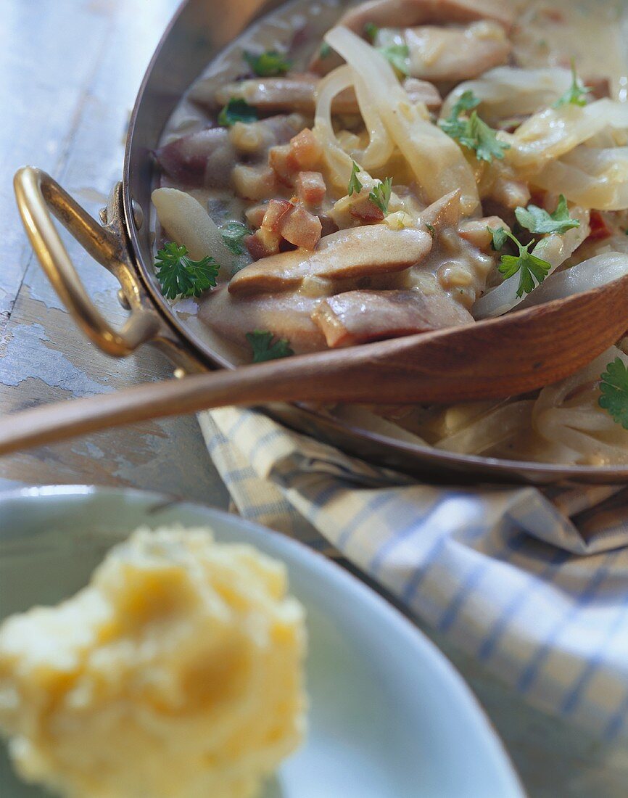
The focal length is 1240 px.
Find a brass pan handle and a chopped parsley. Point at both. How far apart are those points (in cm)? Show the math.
Brass pan handle: at (63, 268), depth ≈ 38.0 cm
Chopped parsley: at (473, 129), depth ≈ 47.0 cm
Gap across the image ≈ 15.0 cm
Depth gap = 47.0 − 38.0 = 9.0 cm
Distance = √(gap across the image² + depth gap²) = √(15.0² + 9.0²) = 17.5 cm
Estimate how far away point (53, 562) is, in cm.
36.2
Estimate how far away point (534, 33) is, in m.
0.567
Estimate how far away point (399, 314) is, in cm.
41.2
